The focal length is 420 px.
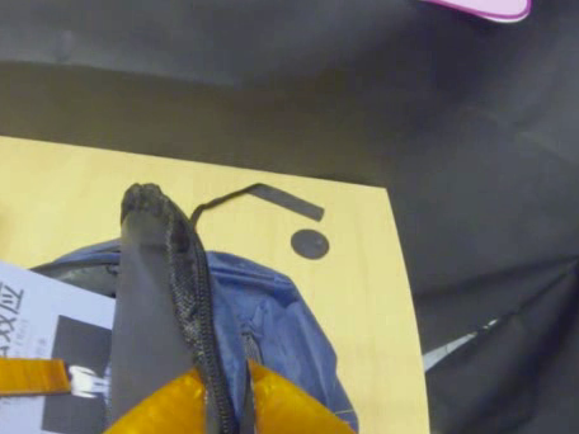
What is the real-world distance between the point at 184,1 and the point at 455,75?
13.68 inches

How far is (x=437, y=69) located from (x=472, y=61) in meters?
0.049

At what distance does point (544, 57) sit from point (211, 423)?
56.9 cm

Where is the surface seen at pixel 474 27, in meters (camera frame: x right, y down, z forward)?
(0.227, -0.251, 0.416)

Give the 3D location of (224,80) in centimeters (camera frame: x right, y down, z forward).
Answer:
(-7.9, -20.0, 50.8)

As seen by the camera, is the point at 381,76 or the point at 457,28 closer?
the point at 457,28

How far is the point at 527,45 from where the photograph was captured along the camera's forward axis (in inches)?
16.66

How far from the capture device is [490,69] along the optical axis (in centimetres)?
46.0

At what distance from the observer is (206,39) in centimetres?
46.5

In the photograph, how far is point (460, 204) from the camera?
0.639 m

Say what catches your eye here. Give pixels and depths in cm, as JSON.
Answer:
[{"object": "pale yellow wooden table", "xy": [361, 322], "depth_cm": 50.1}]

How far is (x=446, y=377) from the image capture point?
0.980 meters

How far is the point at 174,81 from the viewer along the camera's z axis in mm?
512

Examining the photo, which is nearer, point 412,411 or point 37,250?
point 412,411

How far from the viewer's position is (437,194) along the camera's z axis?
63.9cm

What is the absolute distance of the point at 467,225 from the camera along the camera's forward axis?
66.1 centimetres

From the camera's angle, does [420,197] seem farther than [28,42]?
Yes

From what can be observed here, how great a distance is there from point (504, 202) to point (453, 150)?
0.454ft
